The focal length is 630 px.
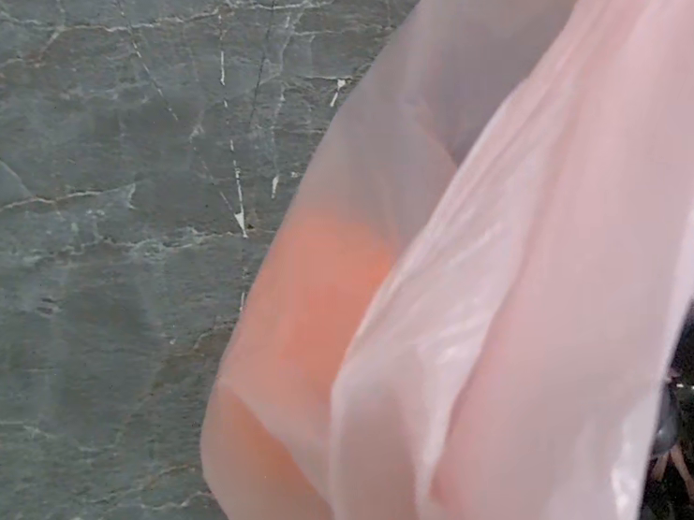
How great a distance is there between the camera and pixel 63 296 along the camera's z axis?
180 mm

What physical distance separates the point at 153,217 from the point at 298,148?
40 mm

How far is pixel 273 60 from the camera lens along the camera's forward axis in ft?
0.637

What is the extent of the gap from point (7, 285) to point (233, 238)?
4.9 centimetres

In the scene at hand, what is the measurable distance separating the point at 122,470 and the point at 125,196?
0.207ft

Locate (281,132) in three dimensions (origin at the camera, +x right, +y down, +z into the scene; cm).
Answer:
(-1.5, -3.4, 18.9)

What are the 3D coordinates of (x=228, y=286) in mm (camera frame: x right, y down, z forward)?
(-27, 6, 180)

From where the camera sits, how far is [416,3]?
0.651 ft

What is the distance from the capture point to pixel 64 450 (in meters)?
0.173

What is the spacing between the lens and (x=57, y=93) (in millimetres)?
192

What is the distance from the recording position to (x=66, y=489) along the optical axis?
171mm

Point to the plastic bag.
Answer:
(620, 203)

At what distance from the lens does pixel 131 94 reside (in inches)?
7.55

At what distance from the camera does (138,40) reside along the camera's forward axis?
195 millimetres

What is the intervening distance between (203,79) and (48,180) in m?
0.044
